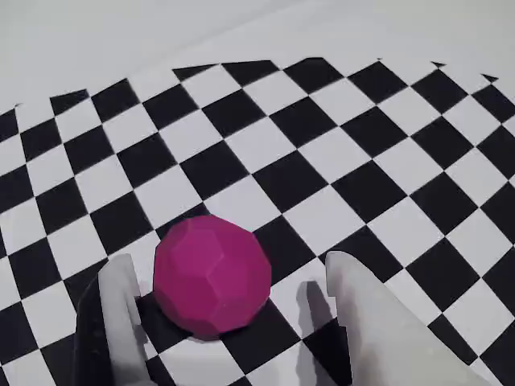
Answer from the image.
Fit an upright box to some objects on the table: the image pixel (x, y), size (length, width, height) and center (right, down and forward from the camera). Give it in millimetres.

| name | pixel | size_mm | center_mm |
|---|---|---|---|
| magenta faceted ball | [212, 276] | [30, 29, 31] | [-12, 26, 120] |

